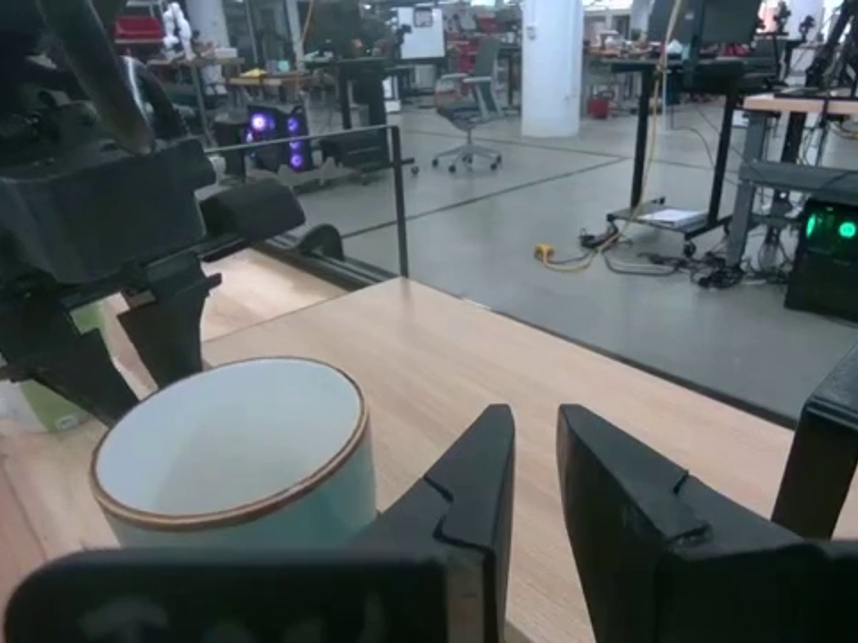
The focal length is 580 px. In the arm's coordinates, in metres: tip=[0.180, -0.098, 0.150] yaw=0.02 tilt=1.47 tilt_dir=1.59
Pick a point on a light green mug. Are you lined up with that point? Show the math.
Light green mug: at (33, 402)
Going straight down, the gripper lands: below the picture
Offset right in the picture ~ -0.300 m
Offset up in the picture ~ 0.226 m
Picture right, in the arm's axes = (cos(yaw), sin(yaw)) = (cos(0.02), sin(0.02)) = (1.000, 0.020)
Picture up, in the arm's axes = (-sin(yaw), cos(yaw)) = (-0.020, 1.000)
Move = offset right * picture right + offset up * picture up = -0.300 * (1.000, 0.020) + 0.226 * (-0.020, 1.000) = (-0.305, 0.220) m
Goal = tip + move = (0.180, -0.098) + (-0.305, 0.220) = (-0.125, 0.122) m
Length of the move = sqrt((-0.305)**2 + 0.220**2) = 0.376 m
Lined up (within 0.02 m)? 0.376 >= 0.02, so no
